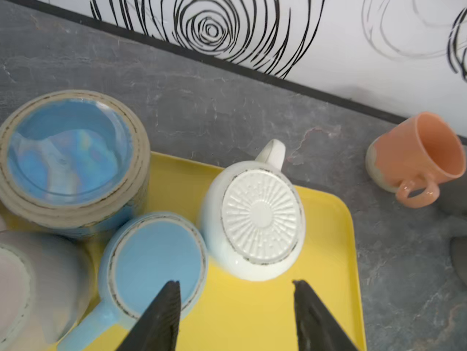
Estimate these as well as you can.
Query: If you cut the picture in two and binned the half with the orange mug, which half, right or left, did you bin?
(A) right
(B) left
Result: A
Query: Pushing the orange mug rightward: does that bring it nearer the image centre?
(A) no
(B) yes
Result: A
